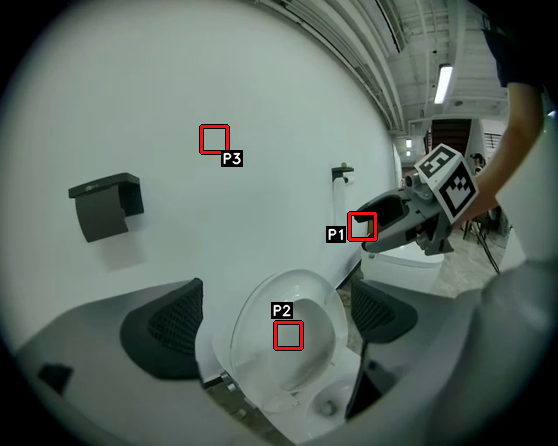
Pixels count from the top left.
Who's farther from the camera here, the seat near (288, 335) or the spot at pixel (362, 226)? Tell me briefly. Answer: The spot at pixel (362, 226) is more distant.
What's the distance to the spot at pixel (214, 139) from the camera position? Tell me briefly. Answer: Estimated at 369 mm.
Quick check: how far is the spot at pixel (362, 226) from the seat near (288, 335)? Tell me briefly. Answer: I get 1410 mm.
